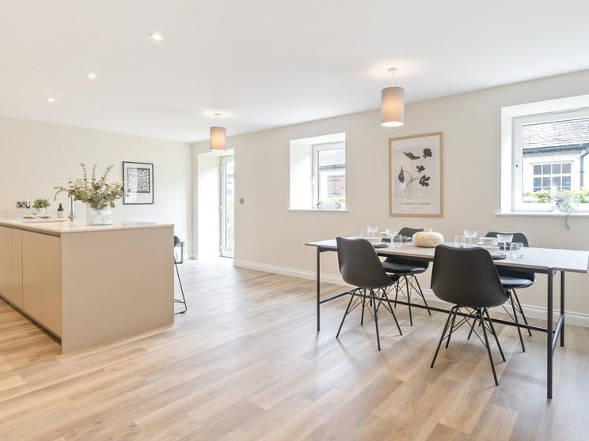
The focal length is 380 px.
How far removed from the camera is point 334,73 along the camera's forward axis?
3.51 metres

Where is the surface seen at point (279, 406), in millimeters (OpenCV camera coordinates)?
(-84, 1049, 2134)

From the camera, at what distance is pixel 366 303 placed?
13.4 ft

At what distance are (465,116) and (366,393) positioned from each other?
3139 mm

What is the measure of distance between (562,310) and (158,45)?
3734 millimetres

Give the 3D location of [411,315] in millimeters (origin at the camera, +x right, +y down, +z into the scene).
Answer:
(1175, 958, 3759)

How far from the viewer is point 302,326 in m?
3.52

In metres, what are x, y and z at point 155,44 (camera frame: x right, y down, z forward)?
(-1.06, -1.35, 2.96)

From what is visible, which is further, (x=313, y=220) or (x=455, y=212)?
(x=313, y=220)

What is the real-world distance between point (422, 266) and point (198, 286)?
3.06 metres

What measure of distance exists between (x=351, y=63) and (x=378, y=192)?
6.37 feet

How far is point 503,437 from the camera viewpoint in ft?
5.93

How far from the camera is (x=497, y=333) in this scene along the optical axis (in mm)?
3273

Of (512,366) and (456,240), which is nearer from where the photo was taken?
(512,366)

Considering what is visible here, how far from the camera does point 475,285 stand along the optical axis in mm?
2346

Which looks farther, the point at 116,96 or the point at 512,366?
the point at 116,96

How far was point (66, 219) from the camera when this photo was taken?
4.96m

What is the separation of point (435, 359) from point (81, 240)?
2.83 m

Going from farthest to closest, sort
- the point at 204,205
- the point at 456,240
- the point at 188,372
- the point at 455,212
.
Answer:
the point at 204,205 → the point at 455,212 → the point at 456,240 → the point at 188,372

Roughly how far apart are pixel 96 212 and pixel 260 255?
3.21 meters

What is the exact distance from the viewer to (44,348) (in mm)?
3067

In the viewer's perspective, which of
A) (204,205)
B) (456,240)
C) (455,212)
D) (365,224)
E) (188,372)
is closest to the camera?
(188,372)

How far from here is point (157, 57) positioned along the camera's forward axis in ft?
10.6
